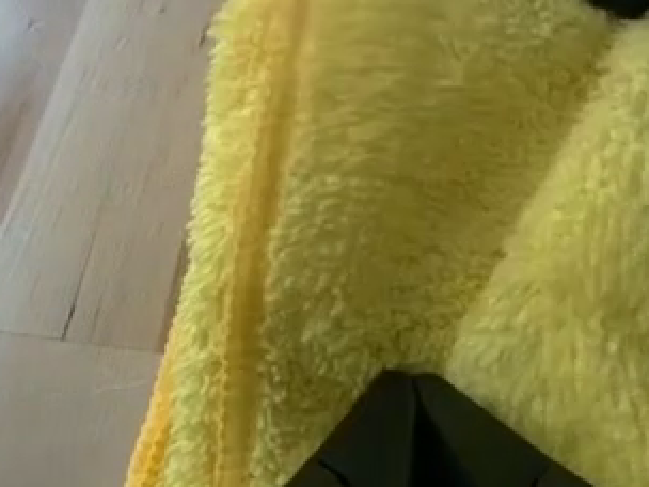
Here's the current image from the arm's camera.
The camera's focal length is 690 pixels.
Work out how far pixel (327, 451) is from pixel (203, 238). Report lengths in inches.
around 1.8 in
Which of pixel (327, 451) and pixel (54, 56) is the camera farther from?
pixel (54, 56)
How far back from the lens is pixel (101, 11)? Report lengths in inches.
around 6.3 in
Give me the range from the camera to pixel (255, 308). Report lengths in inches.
around 4.0 in
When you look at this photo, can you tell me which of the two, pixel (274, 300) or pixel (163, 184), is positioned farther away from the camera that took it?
pixel (163, 184)
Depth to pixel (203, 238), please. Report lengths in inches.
around 4.2 in
